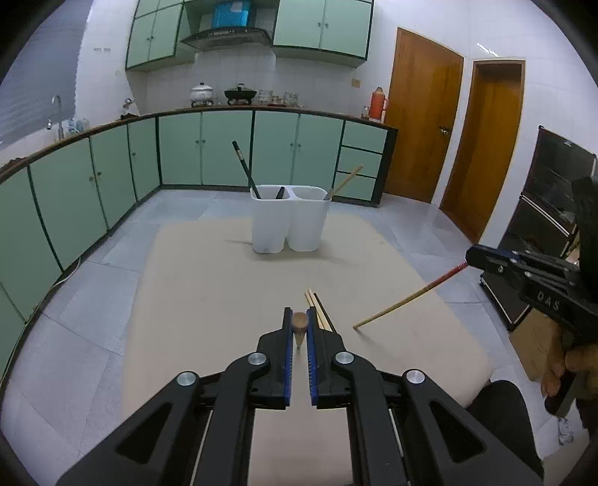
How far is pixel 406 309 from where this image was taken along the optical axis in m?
0.384

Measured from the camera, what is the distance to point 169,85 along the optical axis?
175.0 cm

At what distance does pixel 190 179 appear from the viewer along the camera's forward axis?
193.0 centimetres

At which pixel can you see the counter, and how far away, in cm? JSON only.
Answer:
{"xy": [209, 284], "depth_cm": 37.6}

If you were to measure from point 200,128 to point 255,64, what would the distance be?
93.2 centimetres

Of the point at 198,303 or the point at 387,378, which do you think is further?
the point at 198,303

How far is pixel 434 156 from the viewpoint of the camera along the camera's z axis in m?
2.191

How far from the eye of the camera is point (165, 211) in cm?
161.5

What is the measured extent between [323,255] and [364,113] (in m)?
1.780

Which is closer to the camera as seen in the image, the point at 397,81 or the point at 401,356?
the point at 401,356

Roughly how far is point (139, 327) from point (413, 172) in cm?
282.8

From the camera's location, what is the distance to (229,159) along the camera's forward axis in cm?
182.8

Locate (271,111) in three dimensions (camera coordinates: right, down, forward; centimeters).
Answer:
(-21.5, -114.5, 157.9)

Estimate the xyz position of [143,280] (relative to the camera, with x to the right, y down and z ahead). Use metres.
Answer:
(-0.289, 0.048, 0.355)

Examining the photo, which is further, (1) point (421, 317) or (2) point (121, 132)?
(2) point (121, 132)

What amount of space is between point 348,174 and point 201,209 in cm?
127.0

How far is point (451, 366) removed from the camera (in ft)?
0.928

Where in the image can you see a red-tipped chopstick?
(407, 299)

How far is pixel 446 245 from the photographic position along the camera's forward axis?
1700 millimetres
